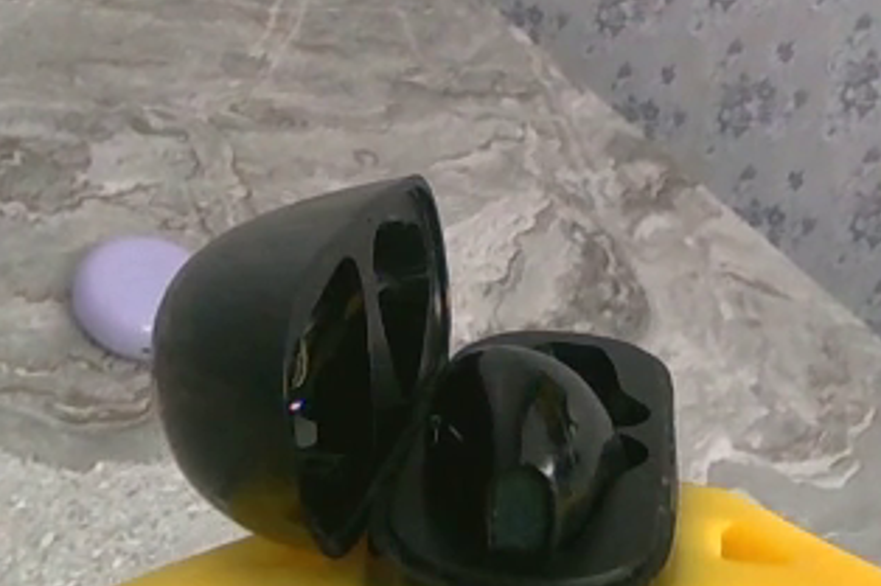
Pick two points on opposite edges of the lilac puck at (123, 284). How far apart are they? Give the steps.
Actual size ≈ 4.2 cm
Opposite edges: (101, 343), (142, 235)
Size in pixels = √((142 − 101)² + (343 − 235)²) = 116 px
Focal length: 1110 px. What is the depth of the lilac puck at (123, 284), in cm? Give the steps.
Depth = focal length × actual size / size in pixels = 1110 × 4.2 / 116 = 40.2 cm
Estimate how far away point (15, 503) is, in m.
0.31
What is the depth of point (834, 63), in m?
0.72
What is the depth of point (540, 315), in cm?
50.6
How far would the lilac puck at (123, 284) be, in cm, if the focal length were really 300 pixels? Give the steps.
Depth = focal length × actual size / size in pixels = 300 × 4.2 / 116 = 10.9 cm
